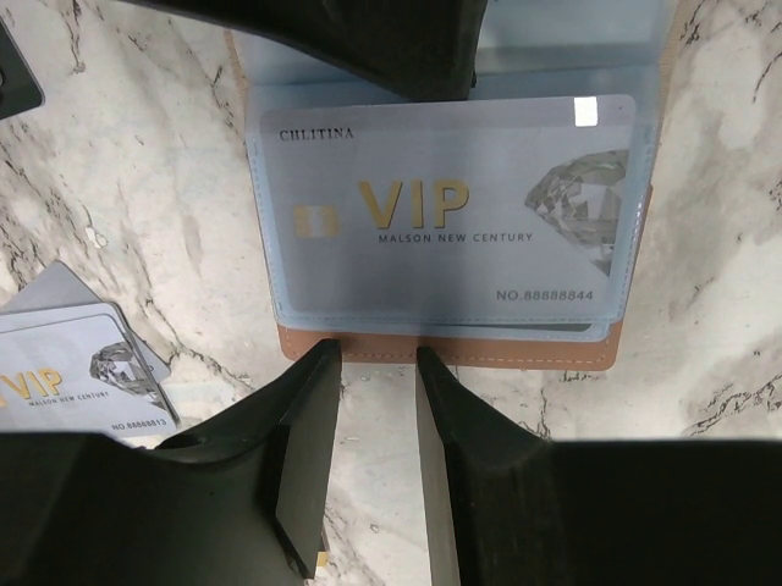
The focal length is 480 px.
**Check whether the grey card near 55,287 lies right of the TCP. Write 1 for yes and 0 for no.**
0

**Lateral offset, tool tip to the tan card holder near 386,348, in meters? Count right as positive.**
0.004

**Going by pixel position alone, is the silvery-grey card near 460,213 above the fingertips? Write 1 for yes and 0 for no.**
1

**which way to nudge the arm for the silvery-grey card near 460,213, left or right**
right

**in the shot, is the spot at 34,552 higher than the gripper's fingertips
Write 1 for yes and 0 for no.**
0

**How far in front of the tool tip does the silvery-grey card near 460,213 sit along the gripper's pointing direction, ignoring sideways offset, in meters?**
0.010

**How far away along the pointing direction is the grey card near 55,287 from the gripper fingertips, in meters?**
0.026

